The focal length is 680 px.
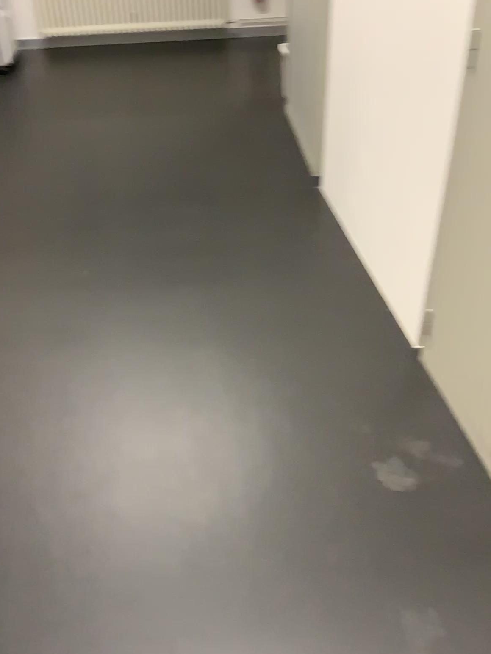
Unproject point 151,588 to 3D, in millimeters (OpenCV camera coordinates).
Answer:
(-210, 584, 1534)

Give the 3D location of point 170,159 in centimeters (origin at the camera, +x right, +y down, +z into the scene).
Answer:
(-40, -89, 359)

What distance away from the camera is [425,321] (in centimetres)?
224

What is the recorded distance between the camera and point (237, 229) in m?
2.94

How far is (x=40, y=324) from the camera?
238 centimetres

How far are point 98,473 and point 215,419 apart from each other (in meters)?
0.36

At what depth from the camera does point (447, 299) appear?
2.02 meters

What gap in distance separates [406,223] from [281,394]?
2.48ft

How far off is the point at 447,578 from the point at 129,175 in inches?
100

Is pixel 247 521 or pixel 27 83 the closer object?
pixel 247 521

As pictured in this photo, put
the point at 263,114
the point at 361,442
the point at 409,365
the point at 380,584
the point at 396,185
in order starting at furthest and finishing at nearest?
the point at 263,114 > the point at 396,185 > the point at 409,365 > the point at 361,442 > the point at 380,584

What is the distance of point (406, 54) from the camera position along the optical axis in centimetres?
217

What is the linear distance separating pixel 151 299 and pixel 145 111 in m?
2.15

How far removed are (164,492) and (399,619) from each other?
0.64 metres

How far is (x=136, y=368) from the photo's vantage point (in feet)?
7.12

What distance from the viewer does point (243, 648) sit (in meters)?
1.41

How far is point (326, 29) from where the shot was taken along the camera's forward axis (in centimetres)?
287

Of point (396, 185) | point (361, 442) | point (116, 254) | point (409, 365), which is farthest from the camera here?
point (116, 254)

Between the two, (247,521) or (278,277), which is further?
(278,277)

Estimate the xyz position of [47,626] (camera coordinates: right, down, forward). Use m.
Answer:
(-0.42, 0.64, 1.47)

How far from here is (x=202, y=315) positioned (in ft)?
7.91

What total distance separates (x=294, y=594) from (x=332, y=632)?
12 centimetres

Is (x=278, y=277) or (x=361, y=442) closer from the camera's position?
(x=361, y=442)
